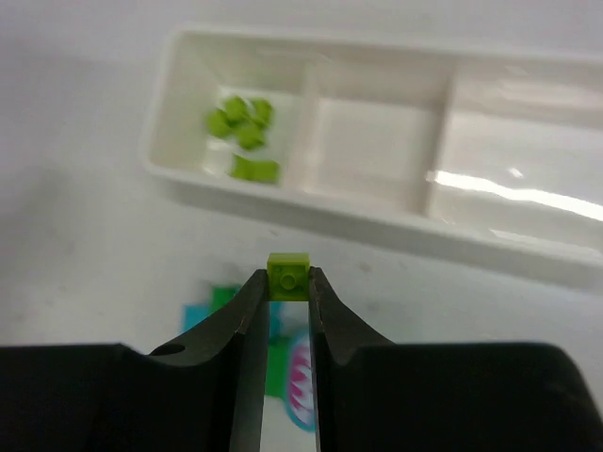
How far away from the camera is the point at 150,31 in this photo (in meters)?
0.318

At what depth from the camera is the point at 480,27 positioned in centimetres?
24.7

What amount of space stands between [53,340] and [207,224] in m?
0.178

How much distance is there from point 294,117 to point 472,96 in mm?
120

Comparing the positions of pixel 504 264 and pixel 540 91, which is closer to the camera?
pixel 540 91

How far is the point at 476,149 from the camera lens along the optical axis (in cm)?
24.0

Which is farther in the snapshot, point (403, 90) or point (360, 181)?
point (360, 181)

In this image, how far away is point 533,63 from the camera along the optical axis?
17.8 cm

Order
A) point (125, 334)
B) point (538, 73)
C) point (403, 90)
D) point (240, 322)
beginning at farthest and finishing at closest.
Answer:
point (125, 334)
point (403, 90)
point (538, 73)
point (240, 322)

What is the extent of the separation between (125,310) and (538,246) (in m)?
0.305

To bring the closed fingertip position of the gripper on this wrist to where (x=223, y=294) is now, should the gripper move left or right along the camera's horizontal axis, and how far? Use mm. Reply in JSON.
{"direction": "left", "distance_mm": 50}

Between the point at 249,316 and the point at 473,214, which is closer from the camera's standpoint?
the point at 249,316

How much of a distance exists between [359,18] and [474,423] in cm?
29.5

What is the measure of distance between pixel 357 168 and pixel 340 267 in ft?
0.231

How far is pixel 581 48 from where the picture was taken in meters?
0.231

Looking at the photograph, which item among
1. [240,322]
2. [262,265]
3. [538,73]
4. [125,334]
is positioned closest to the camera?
[240,322]

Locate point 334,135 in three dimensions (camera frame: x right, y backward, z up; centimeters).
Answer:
(2.2, -26.5, 6.6)

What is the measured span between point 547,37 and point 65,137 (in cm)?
38.7

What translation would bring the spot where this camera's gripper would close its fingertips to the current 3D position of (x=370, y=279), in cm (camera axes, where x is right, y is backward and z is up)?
(5.1, -10.5, -1.5)

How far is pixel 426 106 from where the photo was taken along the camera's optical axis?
0.238 m

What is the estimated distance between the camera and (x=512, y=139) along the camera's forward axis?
0.235 m

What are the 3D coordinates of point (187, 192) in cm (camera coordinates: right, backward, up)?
(-9.3, -29.7, 2.9)

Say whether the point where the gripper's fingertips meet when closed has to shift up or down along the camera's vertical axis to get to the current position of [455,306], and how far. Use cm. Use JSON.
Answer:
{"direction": "down", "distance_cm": 3.1}

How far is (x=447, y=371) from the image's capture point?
0.107 feet

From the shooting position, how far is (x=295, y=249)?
0.884 feet

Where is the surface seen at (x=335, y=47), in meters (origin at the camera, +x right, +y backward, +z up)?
(0.018, -0.202, 0.099)

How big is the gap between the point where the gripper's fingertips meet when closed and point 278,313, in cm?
11.6
